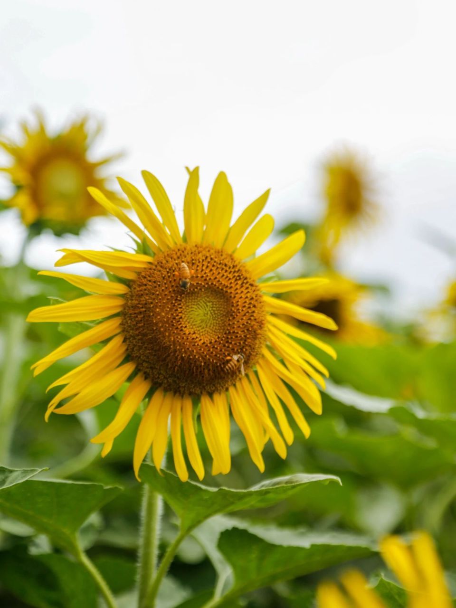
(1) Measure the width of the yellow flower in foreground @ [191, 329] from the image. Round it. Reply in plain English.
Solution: Close to 15 cm.
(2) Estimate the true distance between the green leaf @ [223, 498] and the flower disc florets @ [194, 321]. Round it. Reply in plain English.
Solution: That's roughly 9 cm.
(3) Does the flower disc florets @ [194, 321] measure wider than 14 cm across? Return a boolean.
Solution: False
